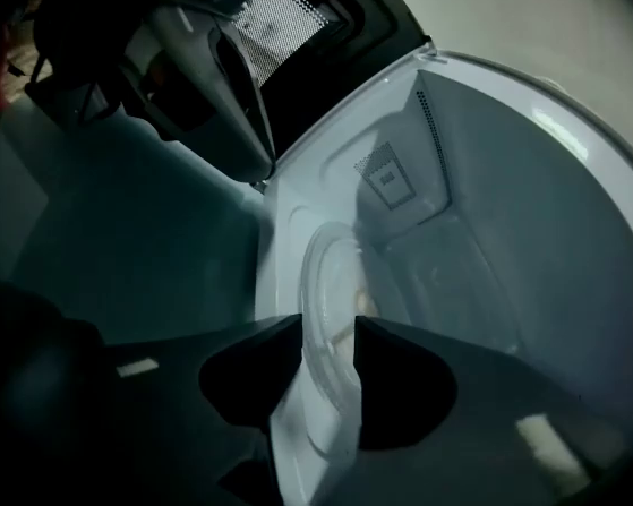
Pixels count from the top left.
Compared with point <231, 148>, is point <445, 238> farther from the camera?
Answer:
yep
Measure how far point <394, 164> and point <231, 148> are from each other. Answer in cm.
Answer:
My estimate is 20.8 centimeters.
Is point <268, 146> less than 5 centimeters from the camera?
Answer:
nope
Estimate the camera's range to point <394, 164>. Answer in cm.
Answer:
Depth: 19.9 centimeters.
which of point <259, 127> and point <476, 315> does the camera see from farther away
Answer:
Point <476, 315> sits farther back.
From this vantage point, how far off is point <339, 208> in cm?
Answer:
23.8 centimeters, roughly.
